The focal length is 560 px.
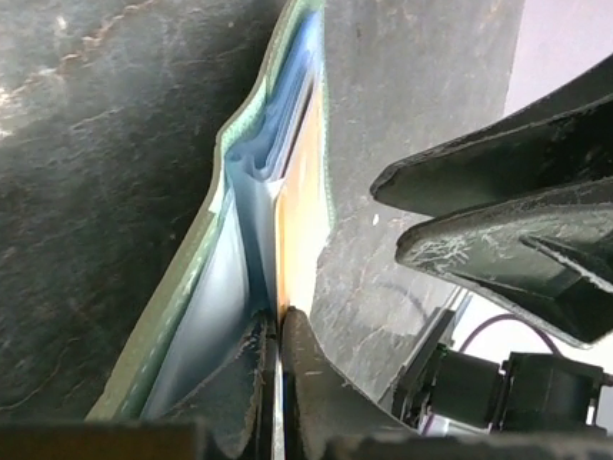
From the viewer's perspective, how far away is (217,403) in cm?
8.6

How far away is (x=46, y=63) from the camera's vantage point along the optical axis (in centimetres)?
9.7

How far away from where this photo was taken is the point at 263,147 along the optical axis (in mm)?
120

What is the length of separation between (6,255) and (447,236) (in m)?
0.112

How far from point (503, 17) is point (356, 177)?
1.210 ft

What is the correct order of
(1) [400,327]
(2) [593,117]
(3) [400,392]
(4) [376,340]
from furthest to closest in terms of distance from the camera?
1. (3) [400,392]
2. (1) [400,327]
3. (4) [376,340]
4. (2) [593,117]

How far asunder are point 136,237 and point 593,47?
27.26 inches

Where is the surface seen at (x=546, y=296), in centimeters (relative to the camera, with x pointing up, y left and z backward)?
(-2.3, -8.1, -19.1)

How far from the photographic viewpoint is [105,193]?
116 millimetres

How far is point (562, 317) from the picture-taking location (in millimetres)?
190

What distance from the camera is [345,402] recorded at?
0.290 ft

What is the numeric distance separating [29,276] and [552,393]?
45.4cm

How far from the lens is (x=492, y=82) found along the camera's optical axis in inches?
22.06

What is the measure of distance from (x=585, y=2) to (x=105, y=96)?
699 millimetres

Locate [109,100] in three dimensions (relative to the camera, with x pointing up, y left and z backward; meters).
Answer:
(0.026, 0.040, -0.112)

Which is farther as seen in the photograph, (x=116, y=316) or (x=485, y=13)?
(x=485, y=13)

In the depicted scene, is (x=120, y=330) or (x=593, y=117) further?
(x=593, y=117)

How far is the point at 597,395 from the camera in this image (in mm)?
449

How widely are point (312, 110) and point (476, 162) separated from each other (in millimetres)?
68

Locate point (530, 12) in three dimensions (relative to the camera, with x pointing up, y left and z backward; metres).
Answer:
(0.259, -0.267, -0.684)

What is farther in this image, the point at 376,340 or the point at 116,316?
the point at 376,340

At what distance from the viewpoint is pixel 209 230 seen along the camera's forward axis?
4.30 inches

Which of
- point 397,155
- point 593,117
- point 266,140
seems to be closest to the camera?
point 266,140
